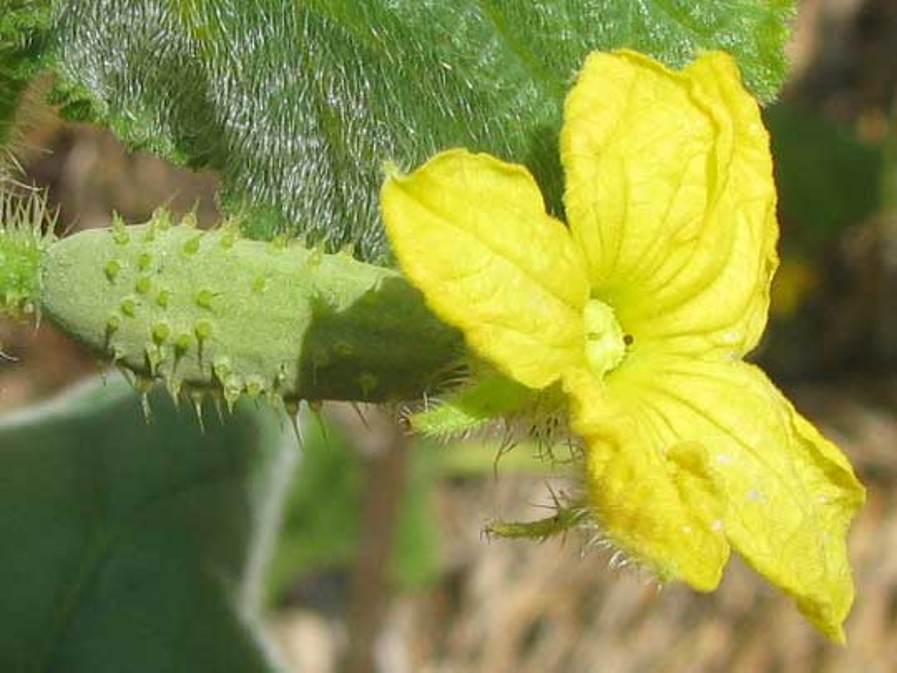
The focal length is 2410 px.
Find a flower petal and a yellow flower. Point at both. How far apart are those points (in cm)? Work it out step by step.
Flower petal: pixel (671, 198), depth ≈ 14.3 cm
Yellow flower: pixel (647, 321), depth ≈ 14.8 cm
Gap in the image plane ≈ 0.7 cm
Depth gap = 14.8 - 14.3 = 0.5 cm
Total distance = √(gap in the image plane² + depth gap²) = √(0.7² + 0.5²) = 0.9 cm
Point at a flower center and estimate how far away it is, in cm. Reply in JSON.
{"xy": [602, 338], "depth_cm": 14.5}
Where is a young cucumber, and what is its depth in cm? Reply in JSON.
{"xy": [243, 313], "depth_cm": 14.1}
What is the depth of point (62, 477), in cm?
19.5
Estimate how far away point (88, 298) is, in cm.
14.1
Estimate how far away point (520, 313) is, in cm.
13.5
